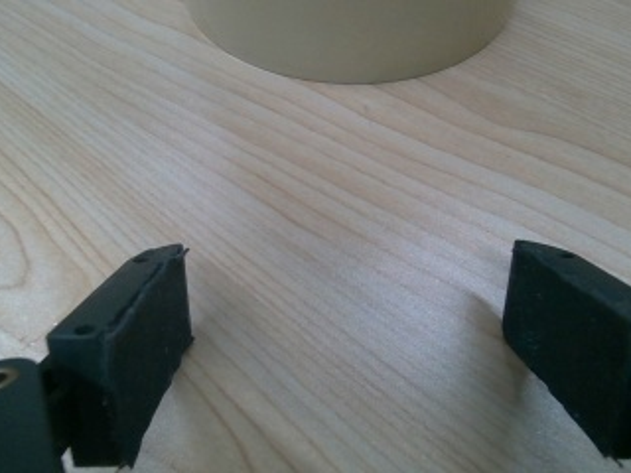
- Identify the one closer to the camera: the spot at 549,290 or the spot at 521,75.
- the spot at 549,290
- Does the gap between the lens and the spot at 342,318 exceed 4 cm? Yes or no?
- yes
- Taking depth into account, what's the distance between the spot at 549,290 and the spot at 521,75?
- 10.0 cm
